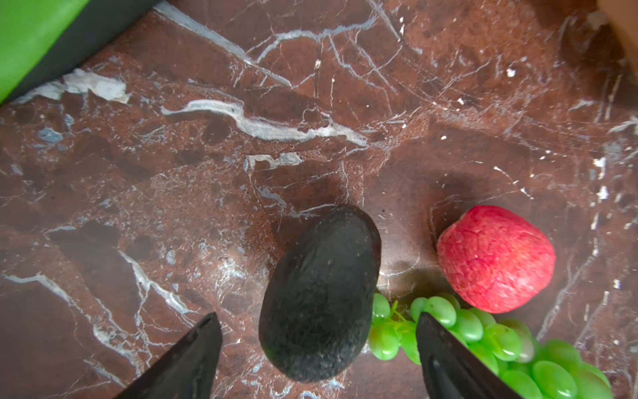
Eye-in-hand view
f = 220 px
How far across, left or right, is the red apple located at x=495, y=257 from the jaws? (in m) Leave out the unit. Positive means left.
-0.096
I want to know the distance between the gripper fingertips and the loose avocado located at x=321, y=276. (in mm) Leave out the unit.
20
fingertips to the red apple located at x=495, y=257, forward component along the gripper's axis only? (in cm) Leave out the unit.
3.1
